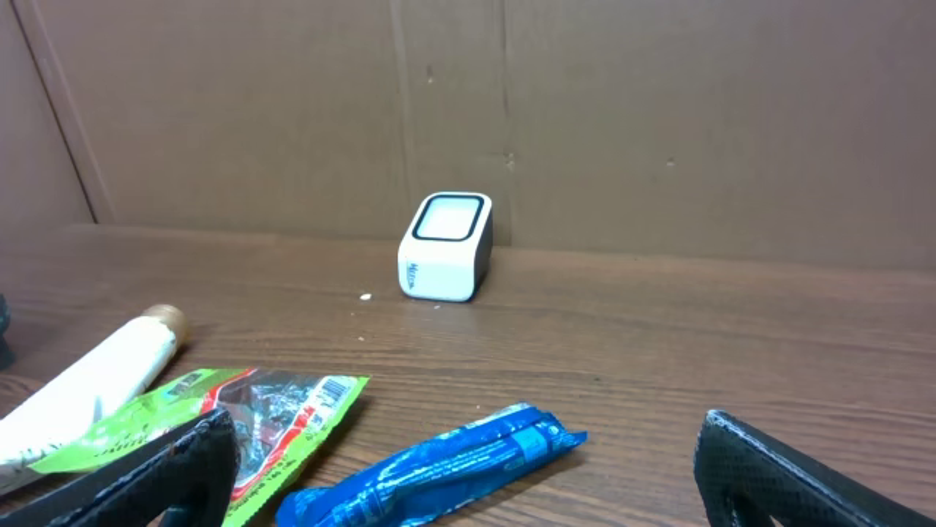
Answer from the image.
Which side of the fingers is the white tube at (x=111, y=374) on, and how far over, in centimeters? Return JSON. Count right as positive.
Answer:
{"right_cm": -29.4}
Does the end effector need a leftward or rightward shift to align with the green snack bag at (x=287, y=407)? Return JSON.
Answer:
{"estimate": "left"}
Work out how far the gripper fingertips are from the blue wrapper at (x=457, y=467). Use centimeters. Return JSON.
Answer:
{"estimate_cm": 20.0}
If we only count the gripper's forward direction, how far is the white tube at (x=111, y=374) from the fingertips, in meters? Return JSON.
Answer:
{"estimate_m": 0.242}
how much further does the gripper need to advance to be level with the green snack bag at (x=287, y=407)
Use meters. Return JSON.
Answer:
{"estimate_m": 0.199}
